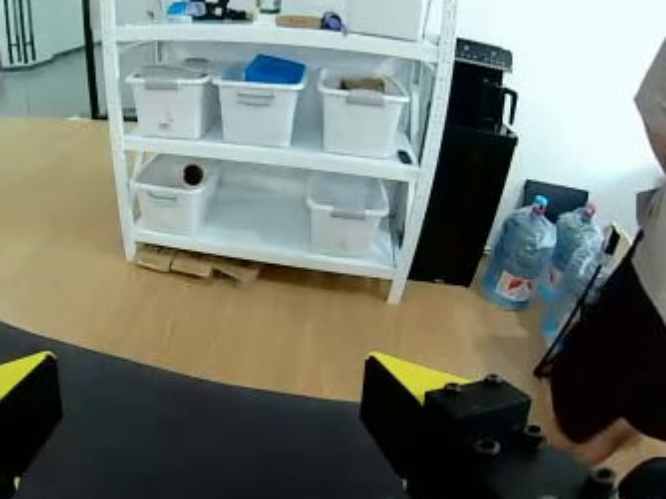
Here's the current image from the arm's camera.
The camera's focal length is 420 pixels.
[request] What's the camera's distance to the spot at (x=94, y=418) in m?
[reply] It's roughly 0.34m from the lens.
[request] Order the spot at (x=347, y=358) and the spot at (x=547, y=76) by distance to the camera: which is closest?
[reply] The spot at (x=347, y=358) is nearer.
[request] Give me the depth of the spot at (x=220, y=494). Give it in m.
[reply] Roughly 0.31m.
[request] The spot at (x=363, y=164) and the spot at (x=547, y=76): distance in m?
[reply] Around 1.08m, point to point.
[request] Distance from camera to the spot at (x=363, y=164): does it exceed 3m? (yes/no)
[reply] No.
